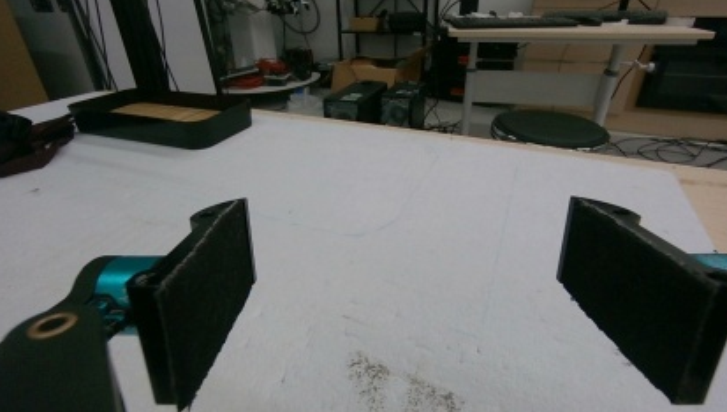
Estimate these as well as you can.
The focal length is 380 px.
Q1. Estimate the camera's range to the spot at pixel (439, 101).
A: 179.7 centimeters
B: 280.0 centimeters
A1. B

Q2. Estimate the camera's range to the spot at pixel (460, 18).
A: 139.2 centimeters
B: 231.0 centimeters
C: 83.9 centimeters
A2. A

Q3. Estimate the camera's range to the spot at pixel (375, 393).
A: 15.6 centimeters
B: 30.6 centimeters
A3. A

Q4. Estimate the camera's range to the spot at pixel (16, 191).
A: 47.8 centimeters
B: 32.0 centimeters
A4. B

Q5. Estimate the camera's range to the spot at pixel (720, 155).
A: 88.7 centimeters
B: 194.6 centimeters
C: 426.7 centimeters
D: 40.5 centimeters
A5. B

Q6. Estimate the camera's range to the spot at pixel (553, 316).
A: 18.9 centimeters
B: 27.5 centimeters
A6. A

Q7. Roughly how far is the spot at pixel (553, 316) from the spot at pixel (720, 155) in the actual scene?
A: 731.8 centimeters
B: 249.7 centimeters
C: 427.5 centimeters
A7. B

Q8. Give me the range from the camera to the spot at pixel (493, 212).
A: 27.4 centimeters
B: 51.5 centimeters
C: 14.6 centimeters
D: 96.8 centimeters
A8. A

